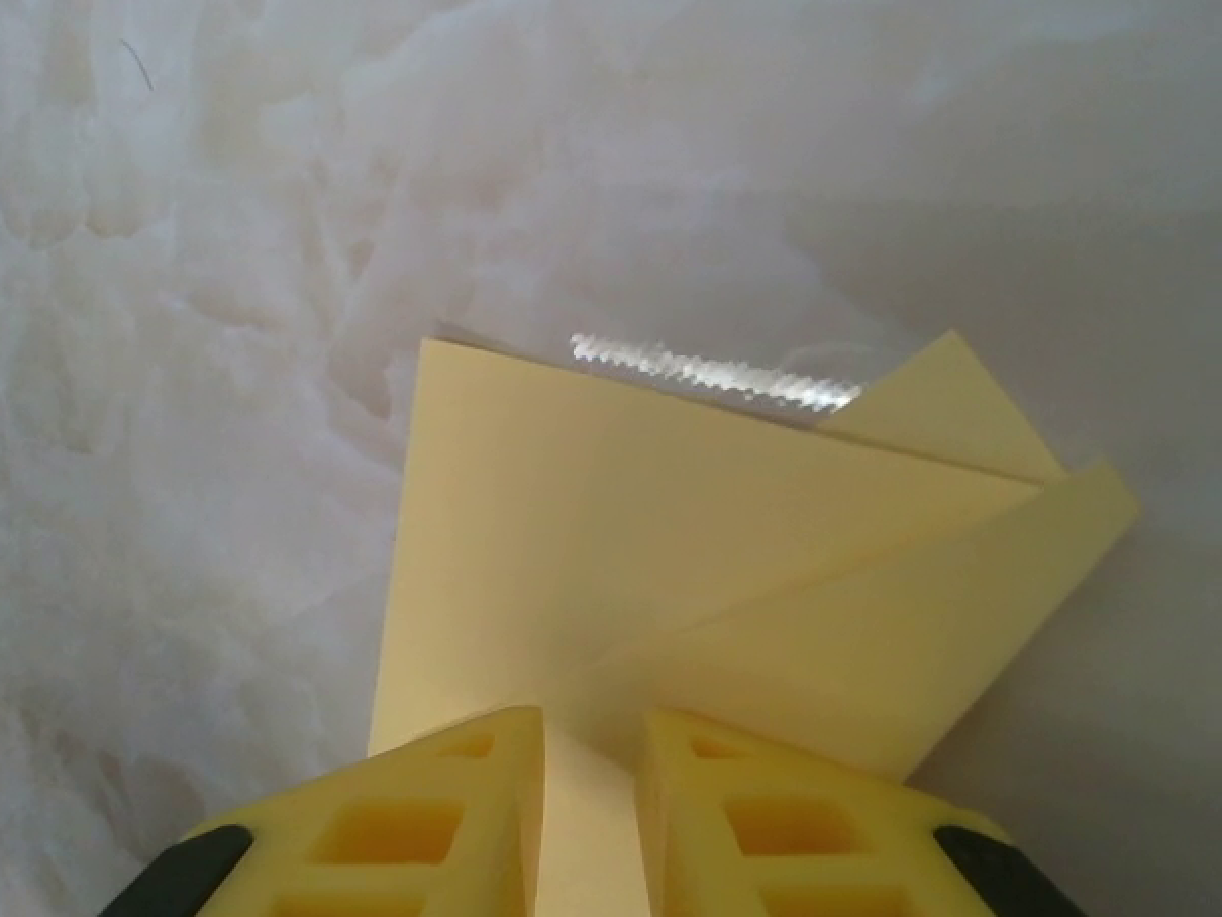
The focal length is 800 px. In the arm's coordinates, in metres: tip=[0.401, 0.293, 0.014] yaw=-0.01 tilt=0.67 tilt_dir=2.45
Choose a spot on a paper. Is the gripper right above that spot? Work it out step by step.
Paper: pixel (621, 548)
Going straight down, the gripper lands at: (612, 735)
Error right in the picture ≈ 0.002 m
Error up in the picture ≈ 0.023 m
Picture right, in the arm's axes = (cos(yaw), sin(yaw)) = (cos(-0.01), sin(-0.01)) = (1.000, -0.010)
Picture up, in the arm's axes = (-sin(yaw), cos(yaw)) = (0.010, 1.000)
Move = error right × picture right + error up × picture up = 0.002 × (1.000, -0.010) + 0.023 × (0.010, 1.000) = (0.002, 0.023) m
Goal = tip + move = (0.401, 0.293) + (0.002, 0.023) = (0.403, 0.316) m
Length of the move = √(0.002² + 0.023²) = 0.023 m
Lined up (within 0.02 m)? 0.023 ≥ 0.02, so no
